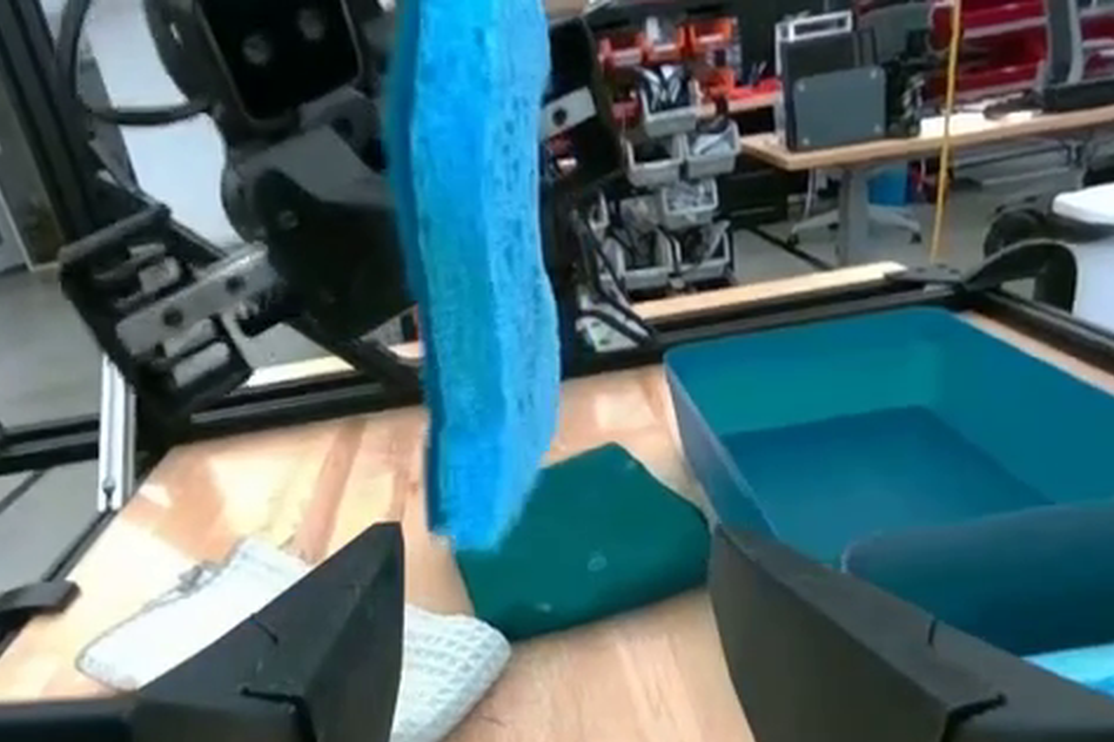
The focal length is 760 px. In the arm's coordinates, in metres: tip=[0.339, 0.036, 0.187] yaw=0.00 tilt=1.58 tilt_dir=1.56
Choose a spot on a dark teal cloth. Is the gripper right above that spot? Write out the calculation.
Dark teal cloth: at (595, 541)
Spot straight below the gripper: below the picture
Offset right in the picture ≈ 0.014 m
Offset up in the picture ≈ 0.260 m
Picture right, in the arm's axes = (cos(yaw), sin(yaw)) = (cos(0.00), sin(0.00)) = (1.000, 0.000)
Picture up, in the arm's axes = (-sin(yaw), cos(yaw)) = (0.000, 1.000)
Move = offset right * picture right + offset up * picture up = 0.014 * (1.000, 0.000) + 0.260 * (0.000, 1.000) = (0.014, 0.260) m
Goal = tip + move = (0.339, 0.036) + (0.014, 0.260) = (0.353, 0.296) m
Distance to move = sqrt(0.014^2 + 0.260^2) = 0.260 m
Lined up (within 0.02 m)? 0.260 >= 0.02, so no
